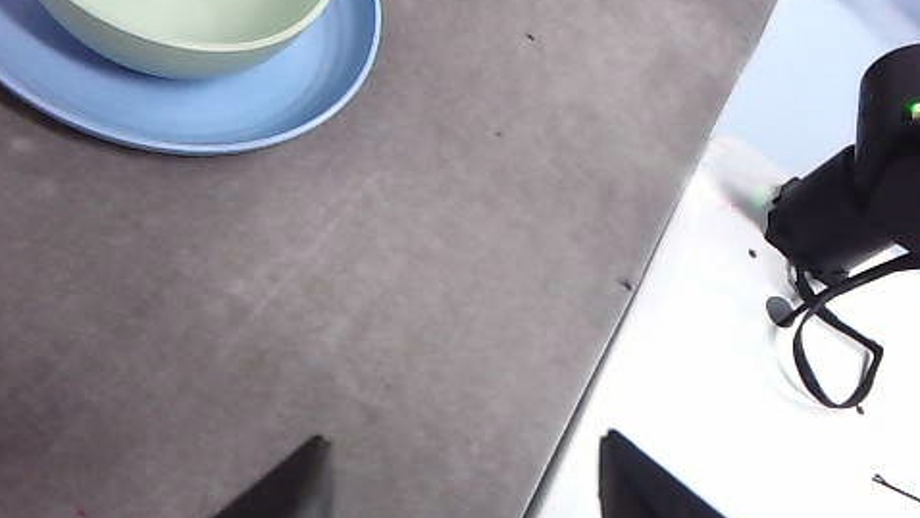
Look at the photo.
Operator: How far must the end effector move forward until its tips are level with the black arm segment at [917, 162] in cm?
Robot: 29.8
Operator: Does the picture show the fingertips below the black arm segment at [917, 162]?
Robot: yes
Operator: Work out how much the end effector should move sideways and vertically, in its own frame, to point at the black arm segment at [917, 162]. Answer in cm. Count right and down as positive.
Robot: [21.0, 3.6]
